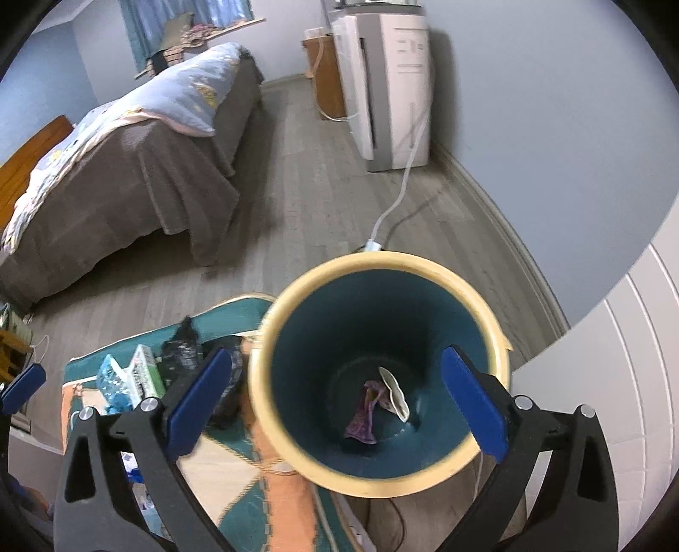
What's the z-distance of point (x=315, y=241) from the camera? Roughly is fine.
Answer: 71 cm.
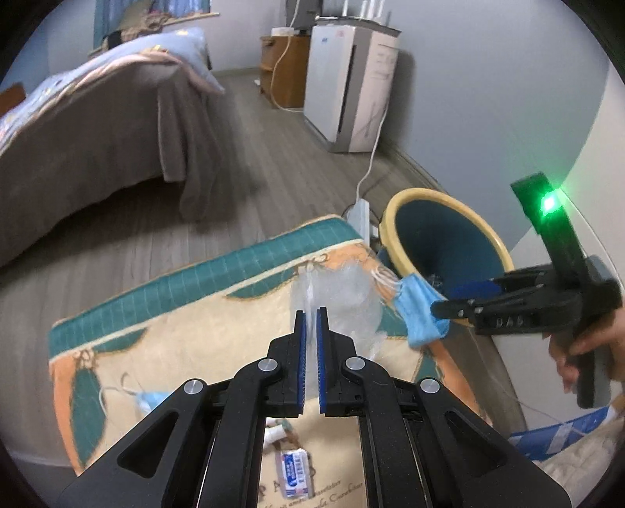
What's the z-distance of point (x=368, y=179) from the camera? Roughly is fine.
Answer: 87 cm.
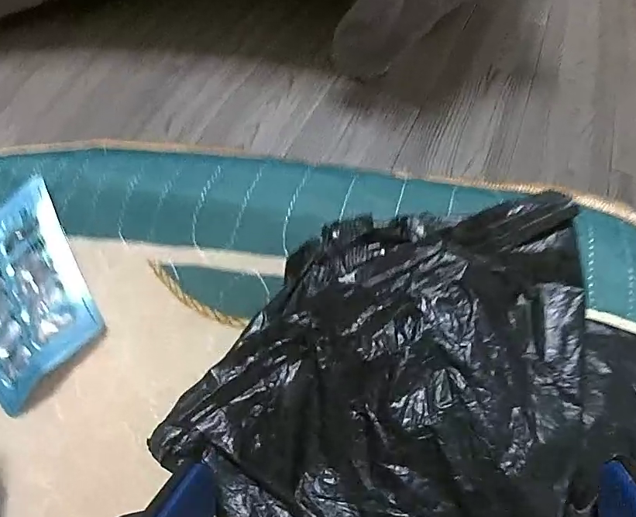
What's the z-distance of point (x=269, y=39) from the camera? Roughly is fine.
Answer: 66 cm.
